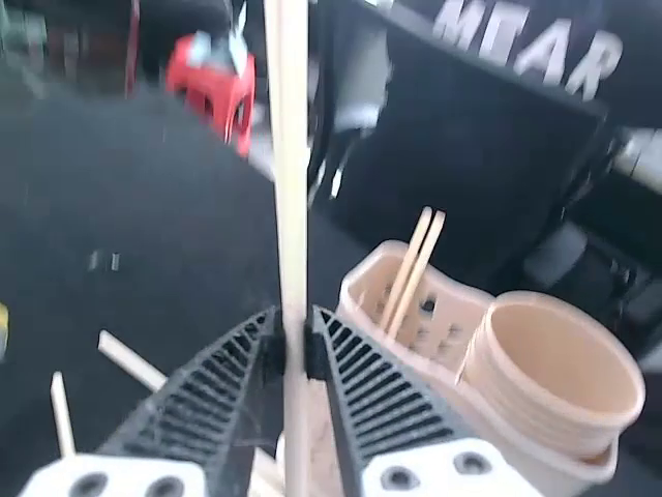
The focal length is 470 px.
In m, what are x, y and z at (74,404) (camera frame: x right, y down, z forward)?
(-0.165, 0.107, 0.311)

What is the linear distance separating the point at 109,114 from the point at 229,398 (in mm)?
581

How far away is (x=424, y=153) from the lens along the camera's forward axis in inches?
27.51

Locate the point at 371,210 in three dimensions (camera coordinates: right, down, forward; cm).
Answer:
(7.9, -5.3, 79.6)

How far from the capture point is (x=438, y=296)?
0.937 ft

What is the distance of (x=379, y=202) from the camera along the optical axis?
30.73 inches

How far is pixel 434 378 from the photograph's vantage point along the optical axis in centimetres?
23.4

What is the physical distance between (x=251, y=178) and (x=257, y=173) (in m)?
0.016

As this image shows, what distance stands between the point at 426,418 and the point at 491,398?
0.156 meters

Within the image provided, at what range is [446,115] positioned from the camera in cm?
65.3

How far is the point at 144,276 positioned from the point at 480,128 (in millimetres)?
469

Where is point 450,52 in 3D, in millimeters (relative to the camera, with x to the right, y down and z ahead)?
(162, -245, 609)

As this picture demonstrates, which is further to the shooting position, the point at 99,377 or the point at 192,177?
the point at 192,177

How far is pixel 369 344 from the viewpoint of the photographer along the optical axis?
0.368ft

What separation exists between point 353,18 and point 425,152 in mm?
213

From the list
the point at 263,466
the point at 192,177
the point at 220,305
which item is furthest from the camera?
the point at 192,177

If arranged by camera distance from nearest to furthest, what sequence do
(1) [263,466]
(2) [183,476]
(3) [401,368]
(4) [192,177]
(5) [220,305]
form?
1. (2) [183,476]
2. (3) [401,368]
3. (1) [263,466]
4. (5) [220,305]
5. (4) [192,177]

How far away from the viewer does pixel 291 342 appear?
0.127 metres

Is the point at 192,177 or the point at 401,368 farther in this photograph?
the point at 192,177

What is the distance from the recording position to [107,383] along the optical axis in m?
0.328

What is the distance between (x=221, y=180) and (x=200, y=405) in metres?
0.477

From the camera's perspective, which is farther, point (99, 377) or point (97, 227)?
point (97, 227)

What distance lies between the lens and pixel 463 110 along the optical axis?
2.088 feet
